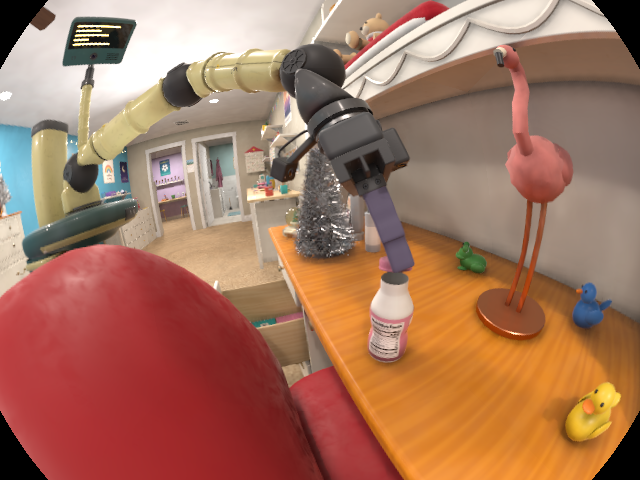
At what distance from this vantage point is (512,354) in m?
0.171

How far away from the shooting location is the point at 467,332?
233mm

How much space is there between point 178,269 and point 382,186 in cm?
29.8

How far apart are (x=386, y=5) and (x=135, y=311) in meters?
0.974

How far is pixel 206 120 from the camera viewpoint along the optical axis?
11.827 ft

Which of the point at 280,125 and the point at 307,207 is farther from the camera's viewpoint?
the point at 280,125

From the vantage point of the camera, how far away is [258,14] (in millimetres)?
998

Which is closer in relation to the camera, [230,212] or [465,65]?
[465,65]

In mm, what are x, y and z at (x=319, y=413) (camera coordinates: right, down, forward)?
(-1, 367, 361)

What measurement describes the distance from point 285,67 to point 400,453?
1.246 feet

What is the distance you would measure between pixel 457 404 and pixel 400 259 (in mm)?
163

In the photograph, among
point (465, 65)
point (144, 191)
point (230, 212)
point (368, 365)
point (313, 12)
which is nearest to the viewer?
point (368, 365)

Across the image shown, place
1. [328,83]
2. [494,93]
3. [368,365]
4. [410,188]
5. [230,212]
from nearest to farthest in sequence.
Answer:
[328,83] < [368,365] < [494,93] < [410,188] < [230,212]

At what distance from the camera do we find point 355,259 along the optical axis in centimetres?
51.1

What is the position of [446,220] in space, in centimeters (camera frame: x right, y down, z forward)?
(39.4, -6.1, 60.1)

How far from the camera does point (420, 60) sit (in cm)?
23.3

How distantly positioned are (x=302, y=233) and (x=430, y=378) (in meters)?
0.444

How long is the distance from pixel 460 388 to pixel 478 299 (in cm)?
17.2

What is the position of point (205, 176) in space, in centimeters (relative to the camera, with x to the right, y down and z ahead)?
(-288.9, -160.2, 483.9)

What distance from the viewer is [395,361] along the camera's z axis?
21.6 centimetres

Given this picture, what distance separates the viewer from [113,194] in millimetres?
2806

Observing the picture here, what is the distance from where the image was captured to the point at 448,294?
327 mm

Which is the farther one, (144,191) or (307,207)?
(144,191)
